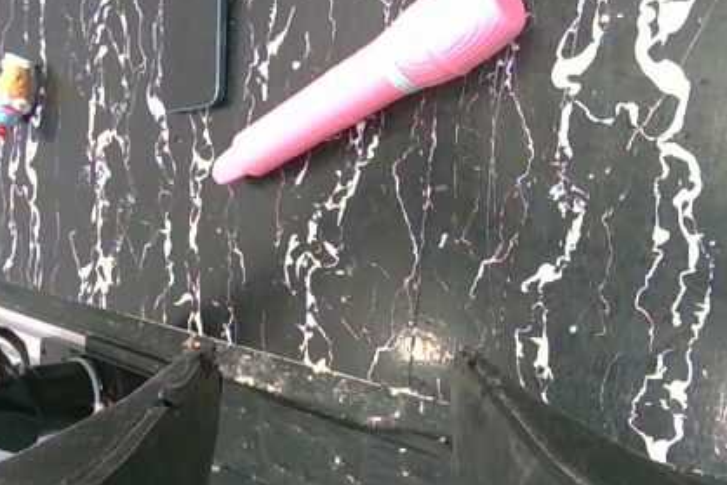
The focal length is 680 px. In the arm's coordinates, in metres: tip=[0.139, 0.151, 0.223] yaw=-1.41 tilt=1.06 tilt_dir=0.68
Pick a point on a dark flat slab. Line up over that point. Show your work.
Dark flat slab: at (197, 7)
Going straight down, the gripper lands at: (645, 318)
Gap right in the picture ≈ -0.319 m
Gap up in the picture ≈ 0.219 m
Picture right, in the arm's axes = (cos(yaw), sin(yaw)) = (cos(-1.41), sin(-1.41)) = (0.160, -0.987)
Picture up, in the arm's axes = (-sin(yaw), cos(yaw)) = (0.987, 0.160)
Move = gap right * picture right + gap up * picture up = -0.319 * (0.160, -0.987) + 0.219 * (0.987, 0.160) = (0.165, 0.350) m
Target = tip + move = (0.139, 0.151) + (0.165, 0.350) = (0.304, 0.501) m
Distance to move = sqrt(0.165^2 + 0.350^2) = 0.387 m
Lined up already (within 0.02 m)? 0.387 >= 0.02, so no
